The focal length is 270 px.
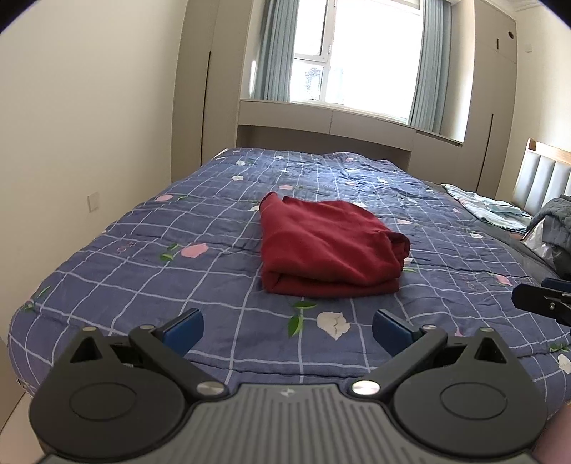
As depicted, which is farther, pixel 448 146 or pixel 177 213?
pixel 448 146

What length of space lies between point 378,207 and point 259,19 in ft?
7.03

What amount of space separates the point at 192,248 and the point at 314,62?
2.47 metres

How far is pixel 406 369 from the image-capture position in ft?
0.22

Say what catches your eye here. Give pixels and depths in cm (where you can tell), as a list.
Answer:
- dark red garment (328, 246): 37.3 cm
- padded headboard (542, 175)
- blue checked quilt (200, 250): 40.5 cm
- cream wall (89, 125): 94.6 cm

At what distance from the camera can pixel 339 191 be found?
843 millimetres

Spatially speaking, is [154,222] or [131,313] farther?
[154,222]

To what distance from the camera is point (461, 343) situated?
7.8 cm

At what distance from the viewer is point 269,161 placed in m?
1.12

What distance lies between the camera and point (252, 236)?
18.52 inches

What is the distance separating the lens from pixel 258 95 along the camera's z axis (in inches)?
82.88

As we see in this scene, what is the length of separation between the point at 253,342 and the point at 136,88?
5.667ft

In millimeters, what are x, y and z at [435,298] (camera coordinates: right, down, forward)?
(210, 74, 331)

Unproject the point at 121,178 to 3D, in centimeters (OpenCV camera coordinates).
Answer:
(-101.8, -41.4, 134.3)

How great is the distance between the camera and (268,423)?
0.05m

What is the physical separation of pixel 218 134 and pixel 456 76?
230.1 cm

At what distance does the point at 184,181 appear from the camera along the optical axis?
2.453 ft

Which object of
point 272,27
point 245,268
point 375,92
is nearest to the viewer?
point 245,268
